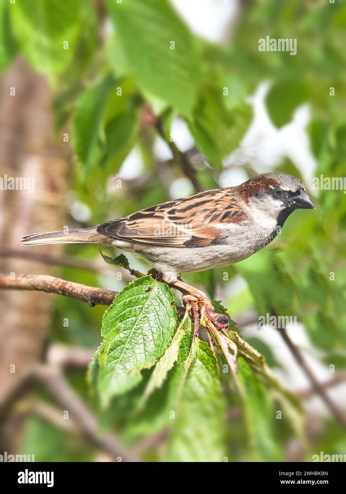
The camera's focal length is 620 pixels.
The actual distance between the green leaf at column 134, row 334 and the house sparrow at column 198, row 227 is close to 101 millimetres.
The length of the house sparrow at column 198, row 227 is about 158 millimetres.
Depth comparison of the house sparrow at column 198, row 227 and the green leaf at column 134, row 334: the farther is the house sparrow.
